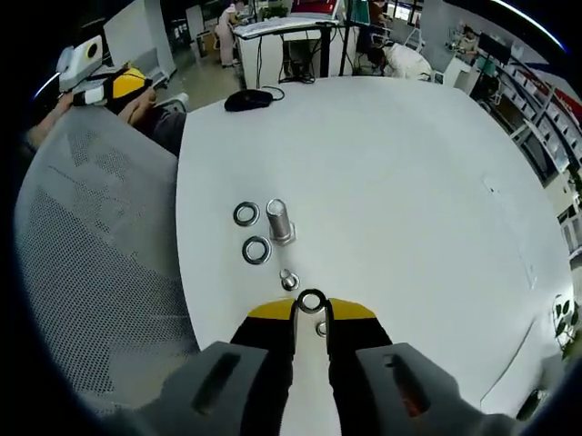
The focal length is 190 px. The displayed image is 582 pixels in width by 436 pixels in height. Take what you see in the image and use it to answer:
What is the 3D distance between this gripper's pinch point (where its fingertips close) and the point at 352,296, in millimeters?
94

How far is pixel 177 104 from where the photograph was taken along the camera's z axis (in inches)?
31.04

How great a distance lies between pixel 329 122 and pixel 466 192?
0.31m

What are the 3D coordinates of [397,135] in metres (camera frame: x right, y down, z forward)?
(0.190, -0.163, 0.329)

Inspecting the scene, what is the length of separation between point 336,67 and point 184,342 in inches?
104.78

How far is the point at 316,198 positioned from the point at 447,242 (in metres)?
0.21

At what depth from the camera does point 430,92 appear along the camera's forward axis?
1.547 feet

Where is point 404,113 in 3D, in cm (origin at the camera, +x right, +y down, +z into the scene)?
(24.7, -25.4, 37.4)

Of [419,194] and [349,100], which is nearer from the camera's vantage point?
[419,194]

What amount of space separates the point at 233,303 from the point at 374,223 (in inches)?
8.04

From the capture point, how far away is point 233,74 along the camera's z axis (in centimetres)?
246.8

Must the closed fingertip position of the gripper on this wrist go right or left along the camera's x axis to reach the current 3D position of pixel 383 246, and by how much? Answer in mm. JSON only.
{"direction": "right", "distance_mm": 90}

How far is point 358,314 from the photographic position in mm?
85

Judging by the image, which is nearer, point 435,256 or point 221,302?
point 221,302

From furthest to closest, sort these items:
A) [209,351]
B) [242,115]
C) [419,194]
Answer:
[242,115]
[419,194]
[209,351]

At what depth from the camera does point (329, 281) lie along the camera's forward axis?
0.21 metres

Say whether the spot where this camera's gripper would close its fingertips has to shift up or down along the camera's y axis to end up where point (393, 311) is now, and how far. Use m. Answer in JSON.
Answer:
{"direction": "down", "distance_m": 0.058}

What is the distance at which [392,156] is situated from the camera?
0.30 m

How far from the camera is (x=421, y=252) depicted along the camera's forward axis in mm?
223

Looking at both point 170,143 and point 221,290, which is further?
point 170,143

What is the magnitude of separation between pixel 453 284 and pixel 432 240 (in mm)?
76

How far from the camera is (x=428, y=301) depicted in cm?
19.3

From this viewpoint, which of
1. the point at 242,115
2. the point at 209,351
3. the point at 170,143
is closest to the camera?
the point at 209,351

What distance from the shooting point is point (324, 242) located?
0.23 m

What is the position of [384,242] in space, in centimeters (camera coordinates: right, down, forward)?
(10.4, 3.4, 23.1)

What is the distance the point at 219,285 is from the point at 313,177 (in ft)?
0.65

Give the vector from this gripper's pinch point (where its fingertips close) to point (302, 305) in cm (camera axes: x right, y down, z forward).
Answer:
(-1.2, 0.6, -0.5)
